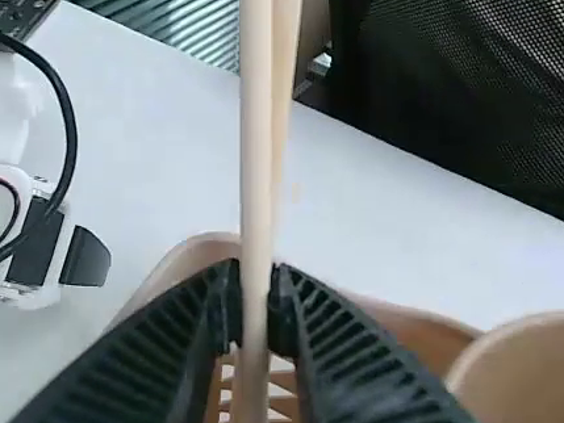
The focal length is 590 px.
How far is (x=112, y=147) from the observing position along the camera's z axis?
1.352ft

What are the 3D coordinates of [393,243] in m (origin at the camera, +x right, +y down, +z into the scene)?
(0.070, 0.020, 0.373)

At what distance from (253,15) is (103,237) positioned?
0.888 feet

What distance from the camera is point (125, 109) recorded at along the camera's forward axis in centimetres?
44.3

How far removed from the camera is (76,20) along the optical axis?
1.718 ft

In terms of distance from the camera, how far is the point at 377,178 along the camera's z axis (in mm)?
416

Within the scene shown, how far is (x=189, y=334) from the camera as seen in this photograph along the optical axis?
0.350 ft

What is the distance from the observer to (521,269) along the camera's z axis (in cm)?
36.9

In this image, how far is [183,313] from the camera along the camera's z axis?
0.365ft

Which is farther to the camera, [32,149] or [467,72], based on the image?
[467,72]

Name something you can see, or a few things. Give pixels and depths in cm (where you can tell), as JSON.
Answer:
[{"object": "basket", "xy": [172, 263], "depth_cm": 15.4}, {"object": "black mesh chair", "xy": [508, 65]}, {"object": "chopstick", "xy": [264, 65]}]

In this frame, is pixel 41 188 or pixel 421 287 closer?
pixel 41 188

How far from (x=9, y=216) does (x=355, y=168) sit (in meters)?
0.244

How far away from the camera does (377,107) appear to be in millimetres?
704

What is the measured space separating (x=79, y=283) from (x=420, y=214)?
0.221 m

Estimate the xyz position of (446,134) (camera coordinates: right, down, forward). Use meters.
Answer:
(0.178, -0.084, 0.639)

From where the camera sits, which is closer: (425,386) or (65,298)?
(425,386)

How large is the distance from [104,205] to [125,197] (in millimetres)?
14
